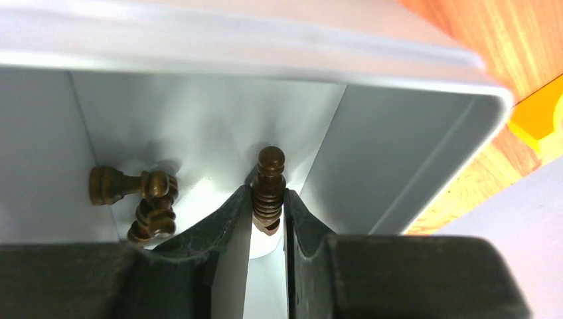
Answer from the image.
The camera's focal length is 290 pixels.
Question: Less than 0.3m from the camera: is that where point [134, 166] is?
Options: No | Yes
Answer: Yes

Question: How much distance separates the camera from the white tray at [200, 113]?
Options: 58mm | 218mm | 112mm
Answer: 112mm

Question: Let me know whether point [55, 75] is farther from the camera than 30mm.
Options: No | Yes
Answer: Yes

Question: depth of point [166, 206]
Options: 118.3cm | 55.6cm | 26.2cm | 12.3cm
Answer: 12.3cm

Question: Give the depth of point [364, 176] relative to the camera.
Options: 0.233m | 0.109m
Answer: 0.109m

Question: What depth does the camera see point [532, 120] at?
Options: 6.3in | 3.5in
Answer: 6.3in

